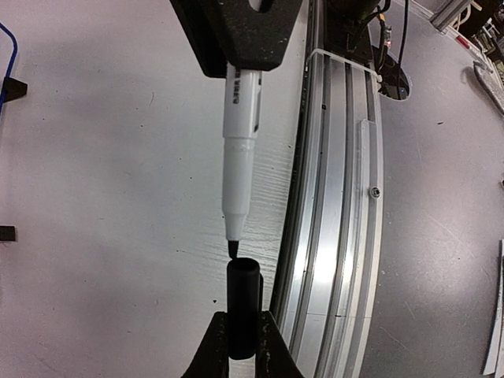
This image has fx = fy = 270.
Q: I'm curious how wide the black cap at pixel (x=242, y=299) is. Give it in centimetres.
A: The black cap at pixel (x=242, y=299): about 1.1 centimetres.
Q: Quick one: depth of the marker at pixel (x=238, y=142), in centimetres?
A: It's roughly 7.0 centimetres from the lens.
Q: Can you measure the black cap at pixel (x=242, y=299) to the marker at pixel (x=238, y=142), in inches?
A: 2.0 inches
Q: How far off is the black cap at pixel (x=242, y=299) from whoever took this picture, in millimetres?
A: Depth: 84 millimetres.
